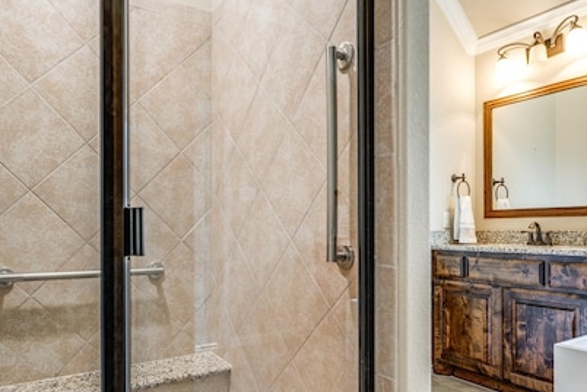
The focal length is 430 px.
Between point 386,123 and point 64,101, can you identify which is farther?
point 64,101

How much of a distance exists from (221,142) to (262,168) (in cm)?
18

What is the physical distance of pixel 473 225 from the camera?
337 cm

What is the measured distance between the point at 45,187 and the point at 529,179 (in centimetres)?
318

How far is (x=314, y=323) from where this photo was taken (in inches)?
49.2

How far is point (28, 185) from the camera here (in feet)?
4.39

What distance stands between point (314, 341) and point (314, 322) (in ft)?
0.18

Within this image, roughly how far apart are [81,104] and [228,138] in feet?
1.64

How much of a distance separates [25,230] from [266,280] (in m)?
0.79

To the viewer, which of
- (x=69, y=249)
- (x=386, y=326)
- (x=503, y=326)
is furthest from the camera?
(x=503, y=326)

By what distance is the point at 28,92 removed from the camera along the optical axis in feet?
4.48

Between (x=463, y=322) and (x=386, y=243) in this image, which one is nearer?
(x=386, y=243)

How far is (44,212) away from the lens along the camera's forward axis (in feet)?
4.39

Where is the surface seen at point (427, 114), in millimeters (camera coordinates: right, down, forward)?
(324, -195, 1092)

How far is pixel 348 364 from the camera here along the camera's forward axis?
1135 mm

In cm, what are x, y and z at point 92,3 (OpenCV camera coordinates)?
(-66, -63, 141)

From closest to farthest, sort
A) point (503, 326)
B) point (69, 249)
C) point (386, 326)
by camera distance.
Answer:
point (386, 326) → point (69, 249) → point (503, 326)

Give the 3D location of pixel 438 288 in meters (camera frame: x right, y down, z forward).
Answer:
(1.01, 0.66, 3.03)

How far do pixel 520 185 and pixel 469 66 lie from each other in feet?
3.46

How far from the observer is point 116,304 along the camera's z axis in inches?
41.6

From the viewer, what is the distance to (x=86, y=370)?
4.33 ft

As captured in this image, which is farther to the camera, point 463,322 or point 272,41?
point 463,322

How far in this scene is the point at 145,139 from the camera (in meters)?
1.25
